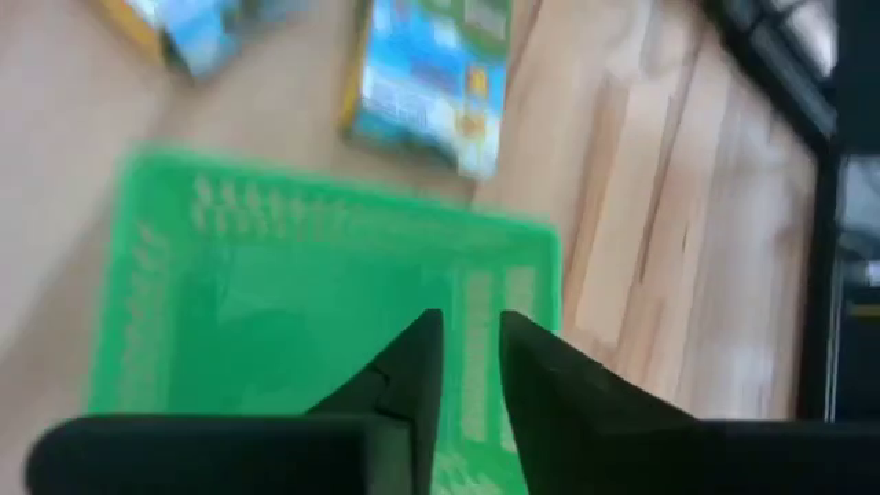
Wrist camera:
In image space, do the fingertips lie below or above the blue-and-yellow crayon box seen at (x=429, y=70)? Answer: Below.
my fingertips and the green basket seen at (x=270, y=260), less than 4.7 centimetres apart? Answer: Nope.
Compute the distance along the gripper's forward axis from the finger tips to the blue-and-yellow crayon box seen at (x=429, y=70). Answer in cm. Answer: 11.7 centimetres.
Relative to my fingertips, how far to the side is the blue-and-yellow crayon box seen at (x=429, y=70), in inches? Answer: Left 0.6 inches.
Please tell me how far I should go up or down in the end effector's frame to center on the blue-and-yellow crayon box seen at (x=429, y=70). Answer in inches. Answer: Up 2.4 inches.
